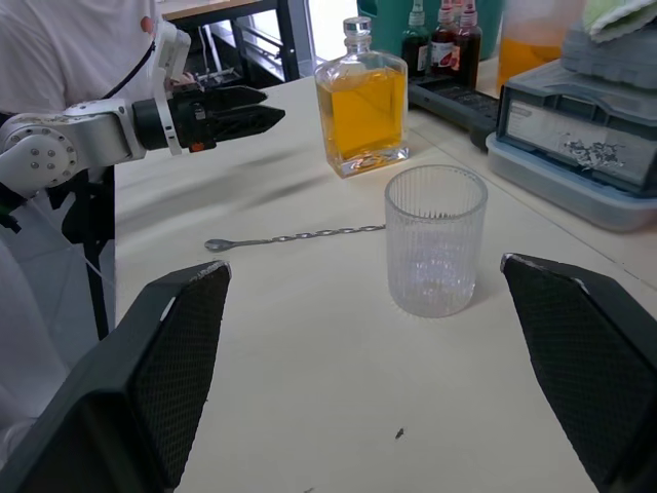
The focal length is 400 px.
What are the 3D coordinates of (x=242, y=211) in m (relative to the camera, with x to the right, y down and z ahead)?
(-0.092, -0.034, 0.431)

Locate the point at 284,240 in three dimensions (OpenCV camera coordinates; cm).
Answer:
(-4.2, -0.2, 38.5)

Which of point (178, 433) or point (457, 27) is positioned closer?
point (178, 433)

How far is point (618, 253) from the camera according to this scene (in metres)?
0.330

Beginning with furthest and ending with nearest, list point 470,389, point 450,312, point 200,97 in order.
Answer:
point 200,97
point 450,312
point 470,389

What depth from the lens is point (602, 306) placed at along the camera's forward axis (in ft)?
0.225

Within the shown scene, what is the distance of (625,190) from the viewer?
1.101ft

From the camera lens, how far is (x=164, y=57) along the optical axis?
1.162 ft

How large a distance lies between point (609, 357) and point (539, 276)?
2.4cm

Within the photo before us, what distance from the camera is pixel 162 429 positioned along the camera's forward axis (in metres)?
0.065

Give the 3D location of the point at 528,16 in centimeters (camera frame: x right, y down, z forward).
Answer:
(25.0, -28.2, 49.7)

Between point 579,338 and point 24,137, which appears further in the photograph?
point 24,137

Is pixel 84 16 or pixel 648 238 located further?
pixel 84 16

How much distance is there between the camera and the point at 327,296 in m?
0.327

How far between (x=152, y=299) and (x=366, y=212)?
1.148ft

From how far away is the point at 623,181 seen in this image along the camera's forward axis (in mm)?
338

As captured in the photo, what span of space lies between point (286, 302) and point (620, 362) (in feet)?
0.901

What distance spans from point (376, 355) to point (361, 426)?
0.052m

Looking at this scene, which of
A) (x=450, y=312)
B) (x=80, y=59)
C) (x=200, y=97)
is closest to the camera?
(x=450, y=312)

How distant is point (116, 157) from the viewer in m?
0.379

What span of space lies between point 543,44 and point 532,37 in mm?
17

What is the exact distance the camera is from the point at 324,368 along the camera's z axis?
276mm

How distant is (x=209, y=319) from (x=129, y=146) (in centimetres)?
35.5
